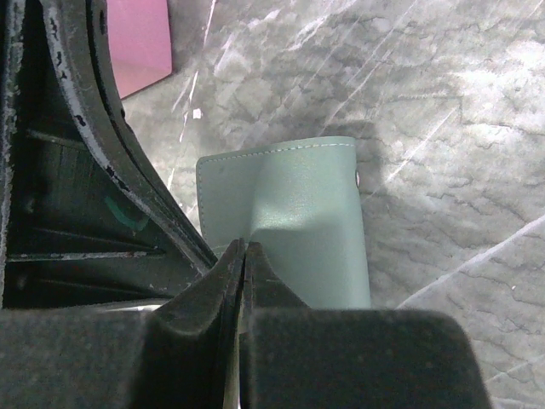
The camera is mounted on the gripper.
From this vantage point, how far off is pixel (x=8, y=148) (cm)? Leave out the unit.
9.2
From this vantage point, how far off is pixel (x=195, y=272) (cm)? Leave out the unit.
14.4
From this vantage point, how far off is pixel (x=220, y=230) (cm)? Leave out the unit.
16.2
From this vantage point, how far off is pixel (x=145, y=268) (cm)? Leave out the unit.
13.8
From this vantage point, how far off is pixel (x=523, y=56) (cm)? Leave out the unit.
11.1
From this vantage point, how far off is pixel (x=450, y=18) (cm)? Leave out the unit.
12.2
